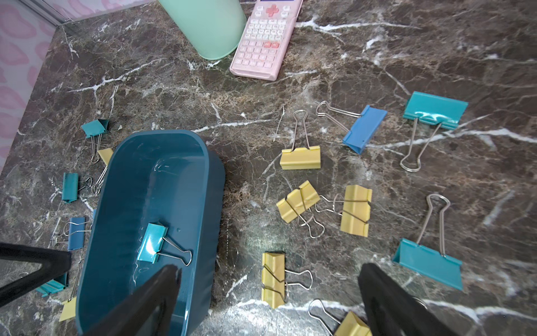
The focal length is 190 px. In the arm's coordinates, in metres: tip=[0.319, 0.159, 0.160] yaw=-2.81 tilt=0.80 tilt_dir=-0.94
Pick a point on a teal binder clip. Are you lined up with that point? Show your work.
Teal binder clip: pixel (429, 261)
Where the gripper would land, going straight down: (302, 248)
Error right in the picture ~ 0.125 m
Error up in the picture ~ -0.006 m
Picture right, in the arm's axes = (cos(yaw), sin(yaw)) = (cos(-2.81), sin(-2.81)) = (-0.946, -0.326)
Picture up, in the arm's axes = (-sin(yaw), cos(yaw)) = (0.326, -0.946)
Move = error right * picture right + error up * picture up = 0.125 * (-0.946, -0.326) + (-0.006) * (0.326, -0.946) = (-0.120, -0.035) m
New position = tip + move = (0.319, 0.159) + (-0.120, -0.035) = (0.199, 0.124) m
Length of the move = sqrt((-0.120)**2 + (-0.035)**2) = 0.125 m
Lined up (within 0.02 m)? 0.125 >= 0.02, so no
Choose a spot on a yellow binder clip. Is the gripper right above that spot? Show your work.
Yellow binder clip: pixel (301, 158)
Where the gripper would land, going straight down: (302, 248)
Error right in the picture ~ 0.005 m
Error up in the picture ~ 0.102 m
Picture right, in the arm's axes = (cos(yaw), sin(yaw)) = (cos(-2.81), sin(-2.81)) = (-0.946, -0.326)
Picture up, in the arm's axes = (-sin(yaw), cos(yaw)) = (0.326, -0.946)
Move = error right * picture right + error up * picture up = 0.005 * (-0.946, -0.326) + 0.102 * (0.326, -0.946) = (0.029, -0.098) m
New position = tip + move = (0.319, 0.159) + (0.029, -0.098) = (0.348, 0.061) m
Length of the move = sqrt(0.029**2 + (-0.098)**2) = 0.102 m
Lined up (within 0.02 m)? 0.102 >= 0.02, so no
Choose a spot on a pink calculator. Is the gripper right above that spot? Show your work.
Pink calculator: pixel (261, 48)
Where the gripper would land, going straight down: (302, 248)
Error right in the picture ~ -0.045 m
Error up in the picture ~ 0.271 m
Picture right, in the arm's axes = (cos(yaw), sin(yaw)) = (cos(-2.81), sin(-2.81)) = (-0.946, -0.326)
Picture up, in the arm's axes = (-sin(yaw), cos(yaw)) = (0.326, -0.946)
Move = error right * picture right + error up * picture up = -0.045 * (-0.946, -0.326) + 0.271 * (0.326, -0.946) = (0.131, -0.242) m
New position = tip + move = (0.319, 0.159) + (0.131, -0.242) = (0.450, -0.083) m
Length of the move = sqrt(0.131**2 + (-0.242)**2) = 0.275 m
Lined up (within 0.02 m)? 0.275 >= 0.02, so no
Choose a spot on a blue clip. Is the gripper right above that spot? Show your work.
Blue clip: pixel (358, 135)
Where the gripper would land, going straight down: (302, 248)
Error right in the picture ~ 0.076 m
Error up in the picture ~ 0.121 m
Picture right, in the arm's axes = (cos(yaw), sin(yaw)) = (cos(-2.81), sin(-2.81)) = (-0.946, -0.326)
Picture up, in the arm's axes = (-sin(yaw), cos(yaw)) = (0.326, -0.946)
Move = error right * picture right + error up * picture up = 0.076 * (-0.946, -0.326) + 0.121 * (0.326, -0.946) = (-0.032, -0.139) m
New position = tip + move = (0.319, 0.159) + (-0.032, -0.139) = (0.287, 0.020) m
Length of the move = sqrt((-0.032)**2 + (-0.139)**2) = 0.143 m
Lined up (within 0.02 m)? 0.143 >= 0.02, so no
